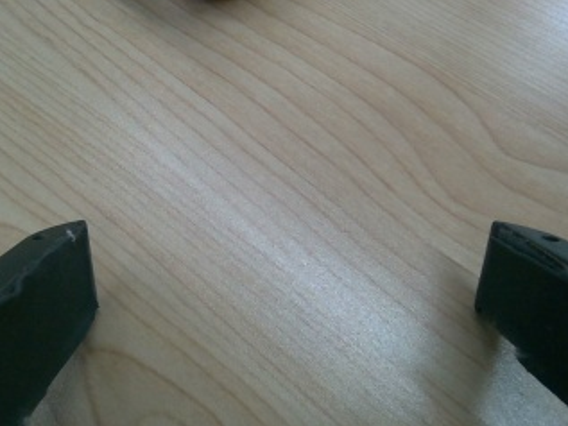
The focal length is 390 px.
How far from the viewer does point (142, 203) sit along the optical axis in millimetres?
107

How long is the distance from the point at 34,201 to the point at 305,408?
0.091 m

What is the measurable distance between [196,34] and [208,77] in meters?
0.021

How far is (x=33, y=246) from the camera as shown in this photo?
69mm

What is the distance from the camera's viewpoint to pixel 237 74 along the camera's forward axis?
0.130m

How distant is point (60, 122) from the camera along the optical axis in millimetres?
117

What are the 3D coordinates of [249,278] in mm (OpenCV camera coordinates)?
(-9, 17, 100)

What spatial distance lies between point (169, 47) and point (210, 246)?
7.7cm

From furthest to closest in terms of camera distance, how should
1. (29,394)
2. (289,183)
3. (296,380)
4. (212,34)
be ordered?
(212,34)
(289,183)
(296,380)
(29,394)

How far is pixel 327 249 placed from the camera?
10.5cm

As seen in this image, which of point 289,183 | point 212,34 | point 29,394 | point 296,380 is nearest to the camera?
point 29,394

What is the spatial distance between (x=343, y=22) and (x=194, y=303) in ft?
0.373

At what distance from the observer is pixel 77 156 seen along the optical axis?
11.2 centimetres

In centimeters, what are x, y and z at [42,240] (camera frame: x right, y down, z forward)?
(-4.7, 0.5, 7.1)

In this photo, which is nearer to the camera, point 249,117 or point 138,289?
point 138,289

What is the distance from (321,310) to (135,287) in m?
0.048

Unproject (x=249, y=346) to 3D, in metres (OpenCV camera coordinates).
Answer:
(-0.008, 0.032, 0.093)

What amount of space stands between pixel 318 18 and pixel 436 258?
0.315 ft

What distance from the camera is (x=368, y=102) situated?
5.05 inches

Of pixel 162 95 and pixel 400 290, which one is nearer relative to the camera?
pixel 400 290

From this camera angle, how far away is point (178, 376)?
0.089m

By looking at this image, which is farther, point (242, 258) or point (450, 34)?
point (450, 34)

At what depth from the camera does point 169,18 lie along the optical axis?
140mm
